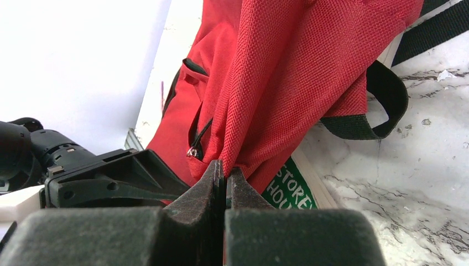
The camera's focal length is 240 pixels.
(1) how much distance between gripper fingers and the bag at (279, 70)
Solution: approximately 0.064m
